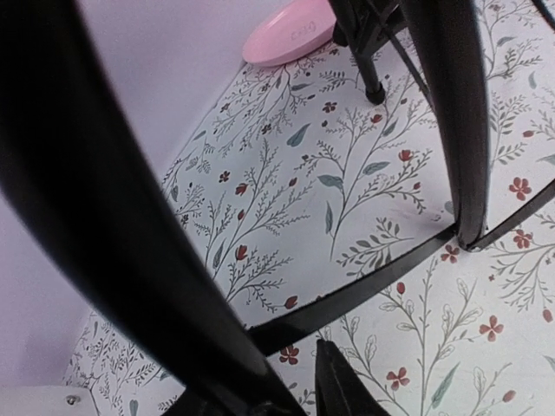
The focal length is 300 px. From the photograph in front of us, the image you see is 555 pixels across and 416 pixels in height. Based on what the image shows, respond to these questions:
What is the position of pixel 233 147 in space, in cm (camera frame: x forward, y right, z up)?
(35.9, -5.1, 6.9)

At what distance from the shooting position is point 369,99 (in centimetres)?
25.0

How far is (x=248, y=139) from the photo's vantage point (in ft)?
1.141

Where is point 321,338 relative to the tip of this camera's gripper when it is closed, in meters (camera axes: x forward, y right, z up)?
(0.093, 0.031, -0.040)

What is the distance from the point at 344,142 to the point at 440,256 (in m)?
0.135

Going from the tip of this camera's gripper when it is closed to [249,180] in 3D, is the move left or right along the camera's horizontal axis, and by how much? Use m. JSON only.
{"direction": "left", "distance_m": 0.027}

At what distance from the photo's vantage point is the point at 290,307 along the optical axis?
212 millimetres

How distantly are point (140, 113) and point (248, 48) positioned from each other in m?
0.204

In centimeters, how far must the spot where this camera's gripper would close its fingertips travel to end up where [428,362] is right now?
10.8

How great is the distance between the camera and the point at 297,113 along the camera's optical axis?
1.048ft

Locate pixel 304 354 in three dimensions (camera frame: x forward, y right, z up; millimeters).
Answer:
(187, 21, -104)

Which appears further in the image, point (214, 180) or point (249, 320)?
point (214, 180)

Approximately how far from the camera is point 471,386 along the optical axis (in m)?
0.117

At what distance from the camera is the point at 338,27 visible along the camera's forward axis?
0.534 feet

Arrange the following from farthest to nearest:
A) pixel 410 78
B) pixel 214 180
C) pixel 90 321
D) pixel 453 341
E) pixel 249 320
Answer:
pixel 90 321 → pixel 214 180 → pixel 410 78 → pixel 249 320 → pixel 453 341

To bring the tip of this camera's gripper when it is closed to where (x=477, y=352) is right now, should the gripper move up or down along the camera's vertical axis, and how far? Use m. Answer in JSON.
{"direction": "down", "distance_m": 0.032}

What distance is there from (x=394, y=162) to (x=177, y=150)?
358 mm

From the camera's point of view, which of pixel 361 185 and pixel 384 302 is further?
pixel 361 185

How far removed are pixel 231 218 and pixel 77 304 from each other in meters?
0.339

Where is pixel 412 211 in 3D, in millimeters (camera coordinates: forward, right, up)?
(192, 96, -6)

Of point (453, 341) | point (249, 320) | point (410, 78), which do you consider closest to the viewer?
point (453, 341)

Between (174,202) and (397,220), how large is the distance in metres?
0.286

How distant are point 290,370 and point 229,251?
12.8 centimetres

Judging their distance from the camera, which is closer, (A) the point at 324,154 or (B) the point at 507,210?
(B) the point at 507,210

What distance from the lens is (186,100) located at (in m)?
0.454

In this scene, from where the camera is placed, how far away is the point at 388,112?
0.246m

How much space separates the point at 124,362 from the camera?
28.8cm
